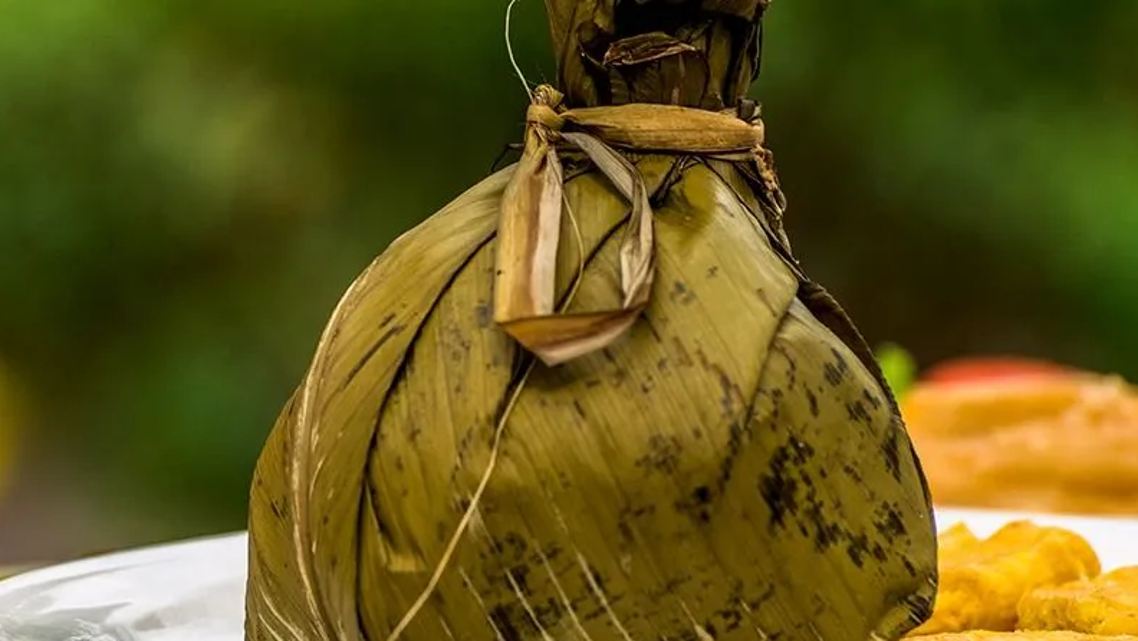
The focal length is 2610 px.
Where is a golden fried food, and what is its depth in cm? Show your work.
Location: (1003, 574)
Endpoints: (913, 631), (1085, 539)
Size in pixels = sqrt((1085 - 913)^2 + (631 - 539)^2) = 195 px
True size: about 3.4 cm
Distance from the camera = focal length * true size / size in pixels = 2610 * 3.4 / 195 = 45.5 cm
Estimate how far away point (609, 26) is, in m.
0.409
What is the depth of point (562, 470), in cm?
38.0
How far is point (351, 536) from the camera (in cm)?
38.9
